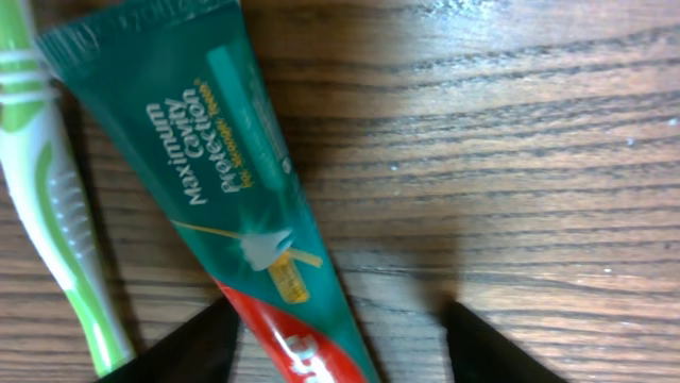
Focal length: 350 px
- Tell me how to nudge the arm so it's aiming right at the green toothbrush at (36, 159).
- 5.9 cm left, then 4.8 cm up
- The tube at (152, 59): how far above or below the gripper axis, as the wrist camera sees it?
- 6.7 cm up
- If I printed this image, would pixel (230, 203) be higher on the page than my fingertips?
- yes
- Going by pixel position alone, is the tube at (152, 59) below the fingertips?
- no
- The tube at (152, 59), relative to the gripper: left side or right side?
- left
